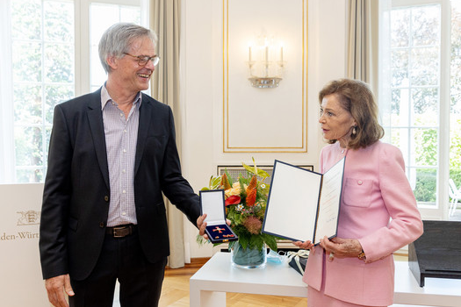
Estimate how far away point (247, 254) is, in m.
1.842
